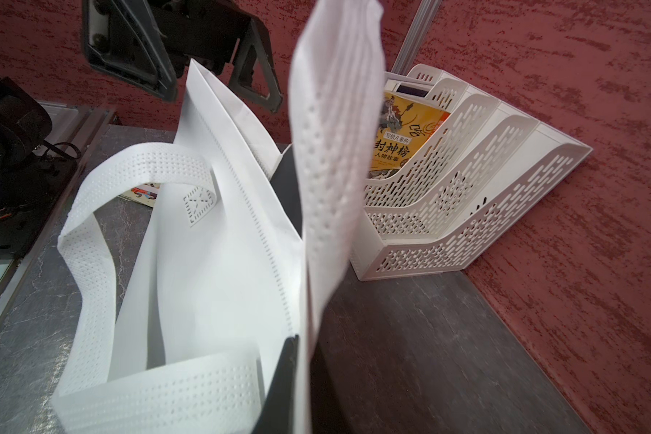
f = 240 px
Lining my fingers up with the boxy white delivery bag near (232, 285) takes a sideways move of 1.4 in to the left.
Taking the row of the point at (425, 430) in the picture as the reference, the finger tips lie above it.
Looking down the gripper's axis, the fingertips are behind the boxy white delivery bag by 1.4 in.
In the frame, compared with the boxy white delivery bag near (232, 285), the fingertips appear lower.
